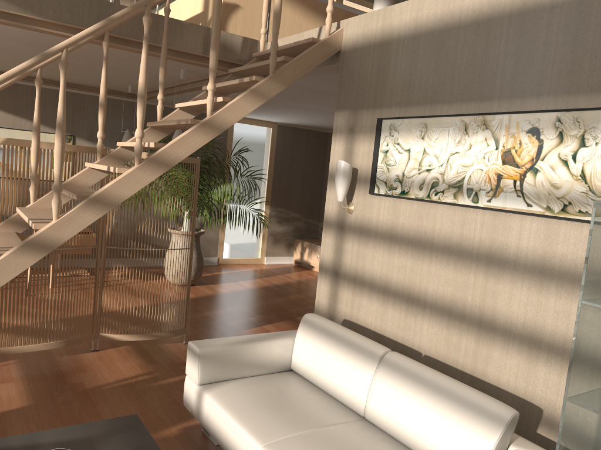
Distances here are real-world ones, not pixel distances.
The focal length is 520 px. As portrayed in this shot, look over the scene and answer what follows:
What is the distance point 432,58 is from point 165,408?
2.73 m

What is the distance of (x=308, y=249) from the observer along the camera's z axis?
874 centimetres

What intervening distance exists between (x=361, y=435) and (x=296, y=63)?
7.70 feet

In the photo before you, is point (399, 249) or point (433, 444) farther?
point (399, 249)

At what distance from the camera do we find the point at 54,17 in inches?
142

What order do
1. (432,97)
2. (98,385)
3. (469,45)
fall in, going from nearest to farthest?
(469,45)
(432,97)
(98,385)

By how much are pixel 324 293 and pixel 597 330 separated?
7.27ft

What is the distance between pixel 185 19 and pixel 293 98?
5.75 feet

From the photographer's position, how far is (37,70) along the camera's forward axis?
349cm

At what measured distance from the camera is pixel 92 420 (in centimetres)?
313

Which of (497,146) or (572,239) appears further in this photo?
(497,146)

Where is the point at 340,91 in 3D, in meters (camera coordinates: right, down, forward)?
(0.28, -0.94, 3.68)

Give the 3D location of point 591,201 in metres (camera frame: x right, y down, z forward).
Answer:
(1.24, -0.10, 2.22)

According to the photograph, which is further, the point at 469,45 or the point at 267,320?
the point at 267,320

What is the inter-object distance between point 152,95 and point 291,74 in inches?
155

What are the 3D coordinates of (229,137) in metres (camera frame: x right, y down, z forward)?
(-1.13, -1.39, 8.24)

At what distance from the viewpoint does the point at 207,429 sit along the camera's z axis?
275 cm

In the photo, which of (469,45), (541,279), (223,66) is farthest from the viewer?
(223,66)

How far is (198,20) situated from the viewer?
5.82m

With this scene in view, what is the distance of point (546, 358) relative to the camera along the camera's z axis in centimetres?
238

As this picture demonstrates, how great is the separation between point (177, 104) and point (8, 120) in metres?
3.76

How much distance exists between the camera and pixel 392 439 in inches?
96.5

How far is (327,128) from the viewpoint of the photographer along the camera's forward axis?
873cm
